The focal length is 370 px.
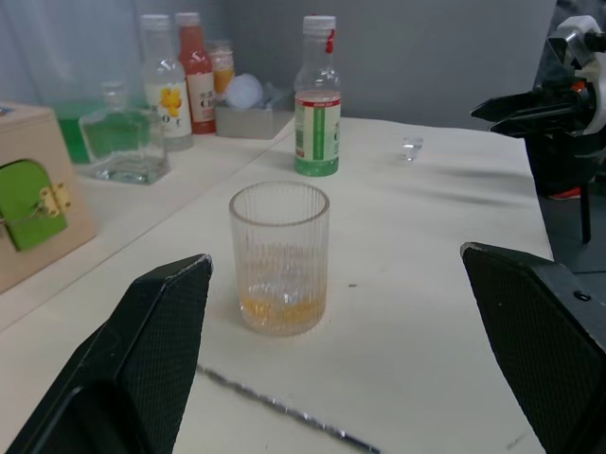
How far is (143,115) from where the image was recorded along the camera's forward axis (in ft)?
1.540

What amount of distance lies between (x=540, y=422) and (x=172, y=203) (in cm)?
43.5

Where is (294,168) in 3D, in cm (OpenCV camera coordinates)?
(-1.2, -8.3, 53.4)

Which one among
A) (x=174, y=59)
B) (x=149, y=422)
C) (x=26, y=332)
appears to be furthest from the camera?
(x=174, y=59)

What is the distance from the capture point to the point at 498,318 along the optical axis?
84 mm

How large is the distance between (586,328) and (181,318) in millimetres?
74

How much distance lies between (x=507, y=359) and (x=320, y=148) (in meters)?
0.433

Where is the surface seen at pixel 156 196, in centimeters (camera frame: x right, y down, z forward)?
(-18.4, -3.9, 46.7)

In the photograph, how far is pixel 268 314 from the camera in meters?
0.261

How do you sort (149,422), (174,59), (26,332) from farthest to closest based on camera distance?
(174,59), (26,332), (149,422)

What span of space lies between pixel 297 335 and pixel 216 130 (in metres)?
0.492

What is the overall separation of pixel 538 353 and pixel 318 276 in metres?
0.193

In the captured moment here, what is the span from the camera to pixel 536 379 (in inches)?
2.81

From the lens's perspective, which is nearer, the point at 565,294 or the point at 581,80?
the point at 565,294

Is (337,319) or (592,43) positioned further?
(592,43)

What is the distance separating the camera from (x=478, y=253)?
3.52 inches

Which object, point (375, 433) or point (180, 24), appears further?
point (180, 24)

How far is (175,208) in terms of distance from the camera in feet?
1.443

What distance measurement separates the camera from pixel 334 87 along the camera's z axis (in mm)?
471

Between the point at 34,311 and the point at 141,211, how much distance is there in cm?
16.5

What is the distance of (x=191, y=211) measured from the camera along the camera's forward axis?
434mm

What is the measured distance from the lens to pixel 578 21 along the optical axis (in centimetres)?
40.5

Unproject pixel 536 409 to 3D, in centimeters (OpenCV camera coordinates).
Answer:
(4.5, 3.5, 7.1)
